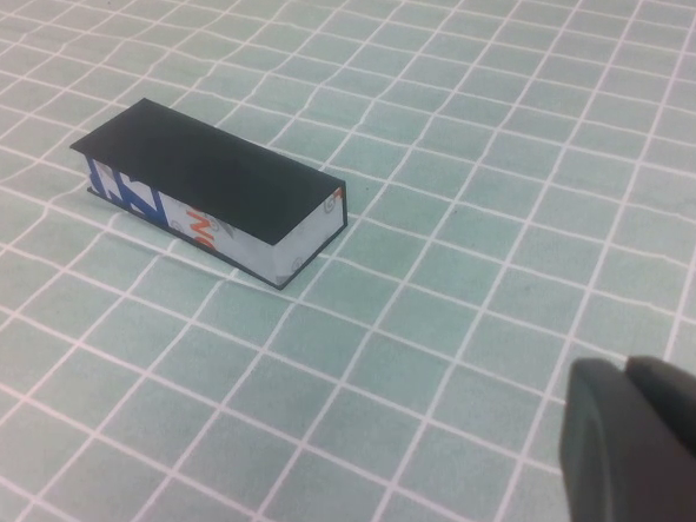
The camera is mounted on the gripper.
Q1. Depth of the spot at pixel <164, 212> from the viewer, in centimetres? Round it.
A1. 44 cm

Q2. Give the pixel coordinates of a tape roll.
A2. no tape roll in this image

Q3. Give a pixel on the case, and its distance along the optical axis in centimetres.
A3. <211, 193>, 42 cm

